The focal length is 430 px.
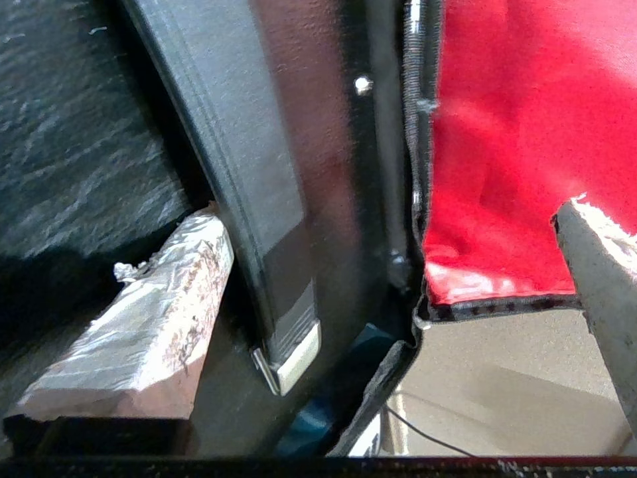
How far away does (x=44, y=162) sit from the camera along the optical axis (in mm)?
94

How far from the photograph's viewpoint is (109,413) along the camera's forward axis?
0.067m

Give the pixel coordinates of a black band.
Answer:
[246, 166]

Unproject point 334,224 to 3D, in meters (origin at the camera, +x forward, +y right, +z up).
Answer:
(0.175, 0.007, 0.006)

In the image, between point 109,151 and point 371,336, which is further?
point 371,336

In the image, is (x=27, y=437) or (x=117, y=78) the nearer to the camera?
(x=27, y=437)

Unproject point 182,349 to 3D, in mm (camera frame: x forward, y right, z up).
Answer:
(86, -26, -22)

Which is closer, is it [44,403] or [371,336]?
[44,403]

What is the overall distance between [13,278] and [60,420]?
46 millimetres

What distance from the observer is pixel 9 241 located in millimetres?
94

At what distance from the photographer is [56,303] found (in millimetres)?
107

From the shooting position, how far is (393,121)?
0.192 meters

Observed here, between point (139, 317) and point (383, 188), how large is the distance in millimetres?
140

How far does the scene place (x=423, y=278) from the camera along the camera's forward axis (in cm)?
26.2

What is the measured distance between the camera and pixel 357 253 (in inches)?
7.84

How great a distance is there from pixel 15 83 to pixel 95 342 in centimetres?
5.1

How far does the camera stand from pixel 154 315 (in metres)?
0.081
